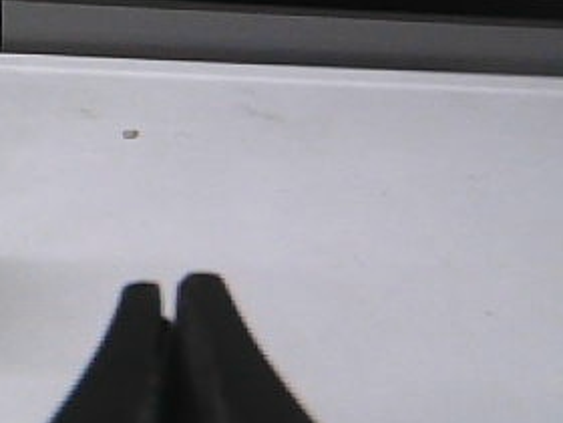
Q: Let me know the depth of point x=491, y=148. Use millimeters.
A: Relative to the camera, point x=491, y=148 sits at a depth of 541 millimeters.
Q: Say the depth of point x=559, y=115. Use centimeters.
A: The distance from the camera to point x=559, y=115 is 58 centimeters.
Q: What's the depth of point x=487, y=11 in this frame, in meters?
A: The camera sees point x=487, y=11 at a depth of 0.62 meters.
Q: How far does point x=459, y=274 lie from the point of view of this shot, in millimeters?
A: Along the camera's viewing axis, point x=459, y=274 is 445 millimeters out.
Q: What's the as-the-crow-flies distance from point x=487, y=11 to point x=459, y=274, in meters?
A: Point x=487, y=11 and point x=459, y=274 are 0.23 meters apart.
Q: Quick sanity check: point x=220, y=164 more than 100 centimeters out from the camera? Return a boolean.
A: False
